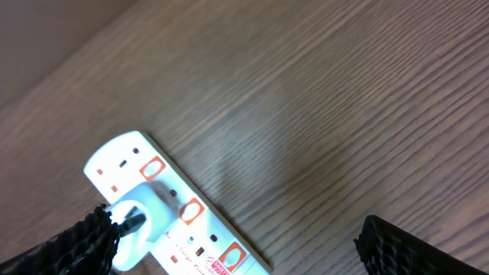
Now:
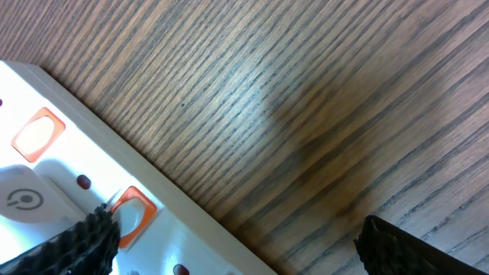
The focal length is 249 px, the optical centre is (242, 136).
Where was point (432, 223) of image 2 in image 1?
[320, 226]
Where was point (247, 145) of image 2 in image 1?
[246, 185]
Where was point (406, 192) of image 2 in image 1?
[311, 212]
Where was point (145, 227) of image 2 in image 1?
[199, 216]
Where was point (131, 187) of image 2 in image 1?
[194, 198]
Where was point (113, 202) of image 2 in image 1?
[185, 203]
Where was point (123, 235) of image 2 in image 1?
[188, 219]
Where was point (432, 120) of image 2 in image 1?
[321, 183]
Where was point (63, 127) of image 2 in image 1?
[165, 166]
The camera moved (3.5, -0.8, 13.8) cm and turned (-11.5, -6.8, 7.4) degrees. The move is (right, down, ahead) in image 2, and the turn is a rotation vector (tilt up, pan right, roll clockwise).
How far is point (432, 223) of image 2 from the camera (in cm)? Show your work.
Match in image 1: (320, 226)
Lens distortion: small
Without the rotation = (320, 226) rotated by (11.5, 6.8, -7.4) degrees = (357, 163)
Parallax in x = 357 - 432 = -75 px
Pixels from centre = 357 - 242 = 115 px
Depth = (focal length * move right - pixels from centre * move ahead) / parallax = (249 * 3.5 - 115 * 13.8) / (-75) = (871.5 - 1587) / (-75) = -715.5 / (-75) = 9.5 cm
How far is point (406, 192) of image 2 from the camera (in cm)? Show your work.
Match in image 1: (311, 212)
Lens distortion: small
Without the rotation = (311, 212) rotated by (11.5, 6.8, -7.4) degrees = (347, 151)
Parallax in x = 347 - 406 = -59 px
Pixels from centre = 347 - 242 = 105 px
Depth = (focal length * move right - pixels from centre * move ahead) / parallax = (249 * 3.5 - 105 * 13.8) / (-59) = (871.5 - 1449) / (-59) = -577.5 / (-59) = 9.8 cm
